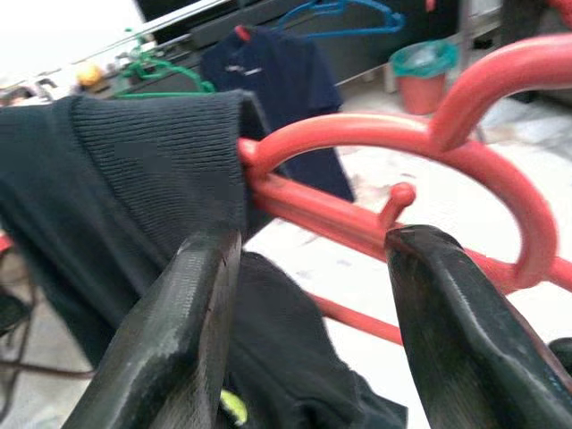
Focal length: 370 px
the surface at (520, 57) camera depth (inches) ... 2.9
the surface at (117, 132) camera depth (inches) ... 5.1
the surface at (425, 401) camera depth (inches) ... 2.9
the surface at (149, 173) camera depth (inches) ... 5.2
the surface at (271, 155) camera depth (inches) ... 4.8
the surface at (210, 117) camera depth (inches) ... 4.8
